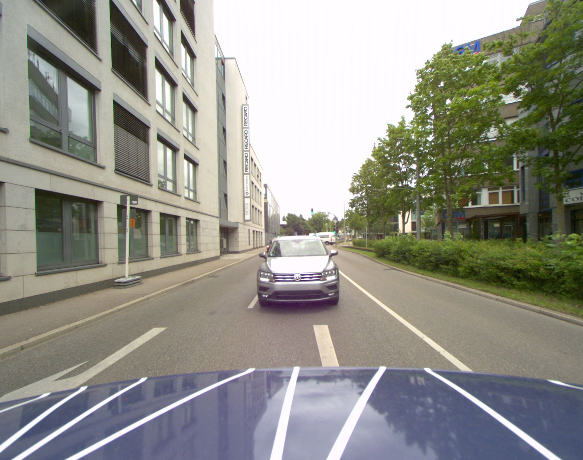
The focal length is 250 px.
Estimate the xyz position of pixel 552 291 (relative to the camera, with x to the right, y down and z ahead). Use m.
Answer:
(5.84, 1.38, 5.50)

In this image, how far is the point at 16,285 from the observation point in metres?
5.63

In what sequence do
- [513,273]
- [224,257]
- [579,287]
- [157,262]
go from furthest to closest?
[224,257] → [157,262] → [513,273] → [579,287]

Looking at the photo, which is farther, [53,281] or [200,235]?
[200,235]

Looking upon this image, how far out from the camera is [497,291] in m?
6.89

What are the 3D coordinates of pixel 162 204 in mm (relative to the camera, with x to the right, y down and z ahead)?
(-5815, -1158, 11750)

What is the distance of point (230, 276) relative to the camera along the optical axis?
39.9 feet

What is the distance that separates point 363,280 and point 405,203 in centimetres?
1983

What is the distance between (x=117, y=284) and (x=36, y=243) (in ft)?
7.81

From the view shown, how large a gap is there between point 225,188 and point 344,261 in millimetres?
15703

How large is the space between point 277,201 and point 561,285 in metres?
75.5

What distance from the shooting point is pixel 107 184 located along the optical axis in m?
8.51

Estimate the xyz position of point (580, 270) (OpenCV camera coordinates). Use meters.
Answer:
(5.46, 0.77, 4.65)

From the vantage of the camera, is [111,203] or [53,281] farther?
[111,203]

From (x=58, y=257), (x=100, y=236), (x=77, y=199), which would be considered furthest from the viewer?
(x=100, y=236)

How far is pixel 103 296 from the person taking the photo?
7702 mm

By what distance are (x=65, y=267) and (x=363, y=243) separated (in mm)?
37127

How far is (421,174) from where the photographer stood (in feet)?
72.6

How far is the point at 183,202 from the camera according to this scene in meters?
14.0

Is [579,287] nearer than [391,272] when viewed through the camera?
Yes

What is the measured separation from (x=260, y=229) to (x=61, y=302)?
3510 cm

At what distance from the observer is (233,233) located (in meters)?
27.0

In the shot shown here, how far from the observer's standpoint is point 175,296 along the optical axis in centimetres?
803
